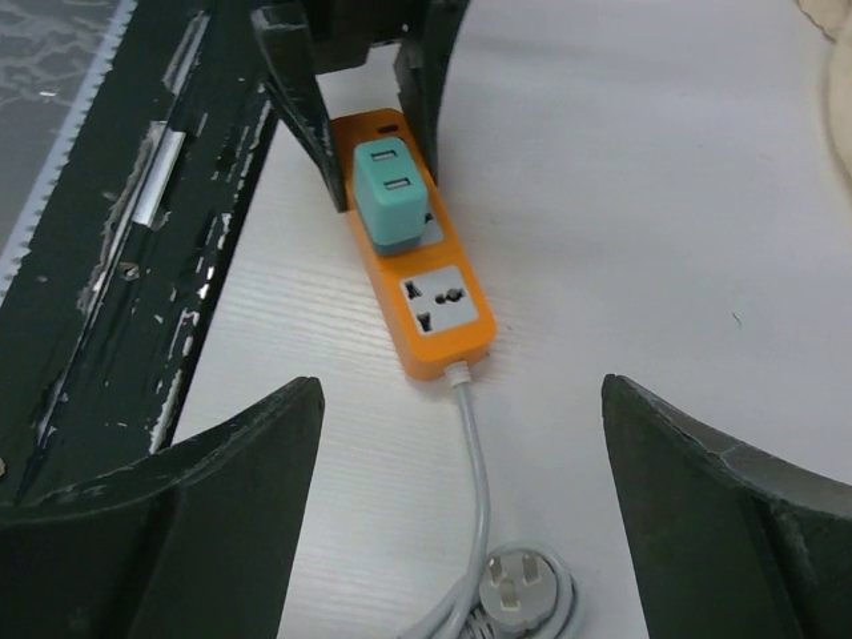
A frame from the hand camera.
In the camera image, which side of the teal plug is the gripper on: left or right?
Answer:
right
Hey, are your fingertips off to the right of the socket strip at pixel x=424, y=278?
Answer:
yep
